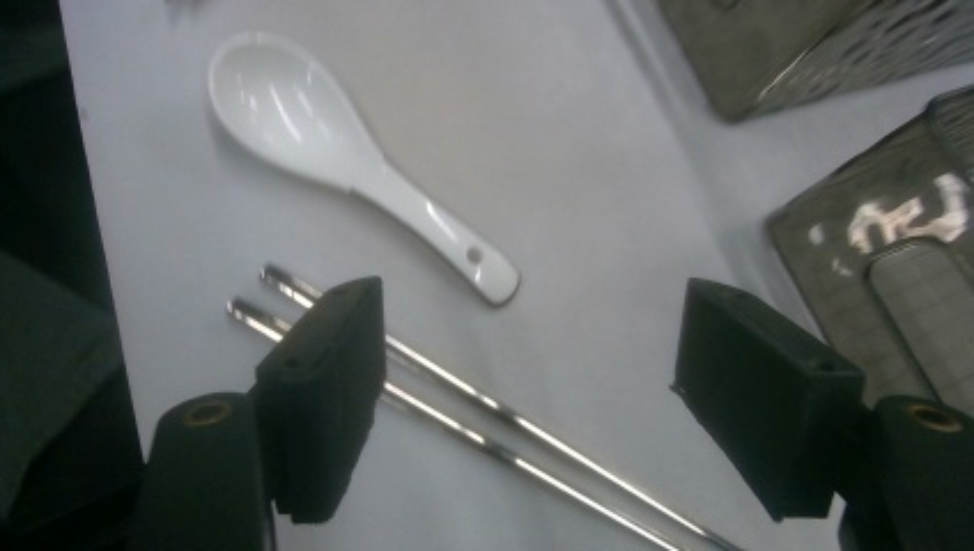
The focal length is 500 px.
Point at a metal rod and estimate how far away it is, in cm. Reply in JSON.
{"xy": [292, 288], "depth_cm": 17.7}
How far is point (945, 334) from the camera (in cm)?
15.6
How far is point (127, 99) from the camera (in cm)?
19.0
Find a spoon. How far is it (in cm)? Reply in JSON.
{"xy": [281, 106], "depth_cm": 18.3}
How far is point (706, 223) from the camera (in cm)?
21.0
